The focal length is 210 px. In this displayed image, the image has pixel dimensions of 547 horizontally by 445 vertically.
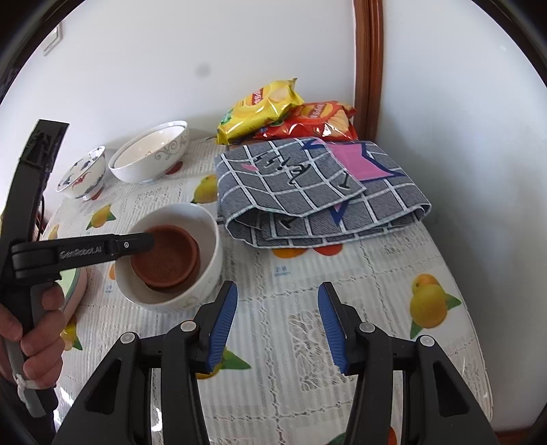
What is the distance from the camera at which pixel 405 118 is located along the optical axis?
1.169 ft

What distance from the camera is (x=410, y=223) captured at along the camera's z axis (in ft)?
0.728

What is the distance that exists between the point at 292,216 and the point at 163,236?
0.481 feet

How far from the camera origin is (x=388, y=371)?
49 mm

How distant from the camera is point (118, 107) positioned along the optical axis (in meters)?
0.355

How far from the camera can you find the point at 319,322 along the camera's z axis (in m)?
0.185

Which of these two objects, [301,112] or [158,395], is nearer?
[158,395]

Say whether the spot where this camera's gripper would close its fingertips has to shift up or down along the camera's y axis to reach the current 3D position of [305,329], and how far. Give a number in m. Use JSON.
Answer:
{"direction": "down", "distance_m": 0.054}

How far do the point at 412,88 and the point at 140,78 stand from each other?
0.620 meters

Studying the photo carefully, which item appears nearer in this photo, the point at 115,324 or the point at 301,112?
the point at 115,324

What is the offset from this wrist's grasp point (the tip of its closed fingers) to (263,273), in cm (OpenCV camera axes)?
(-1.6, 0.7, 9.5)

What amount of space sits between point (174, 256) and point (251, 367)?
131 millimetres

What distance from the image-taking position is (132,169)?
1.000ft

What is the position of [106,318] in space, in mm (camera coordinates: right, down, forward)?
(-225, 111, 192)

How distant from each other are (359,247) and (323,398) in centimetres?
16.8

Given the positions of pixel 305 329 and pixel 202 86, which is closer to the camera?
pixel 305 329

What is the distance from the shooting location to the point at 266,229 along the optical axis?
230 mm

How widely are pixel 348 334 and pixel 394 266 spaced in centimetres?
17.9

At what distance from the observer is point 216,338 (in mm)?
74

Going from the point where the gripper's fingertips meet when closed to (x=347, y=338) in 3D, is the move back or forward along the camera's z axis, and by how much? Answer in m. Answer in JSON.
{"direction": "back", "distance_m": 0.060}

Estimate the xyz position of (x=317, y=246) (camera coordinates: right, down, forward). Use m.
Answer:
(0.044, 0.014, 0.233)

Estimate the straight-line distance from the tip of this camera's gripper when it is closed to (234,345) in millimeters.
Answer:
95

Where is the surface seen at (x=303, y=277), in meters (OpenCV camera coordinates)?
(0.027, 0.046, 0.217)

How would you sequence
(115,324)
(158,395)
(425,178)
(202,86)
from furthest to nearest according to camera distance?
(202,86) > (425,178) > (115,324) > (158,395)

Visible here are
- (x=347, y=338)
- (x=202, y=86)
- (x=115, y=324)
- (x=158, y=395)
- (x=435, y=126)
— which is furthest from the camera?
(x=202, y=86)

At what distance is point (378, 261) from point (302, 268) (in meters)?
0.089

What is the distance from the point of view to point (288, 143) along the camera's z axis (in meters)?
0.299
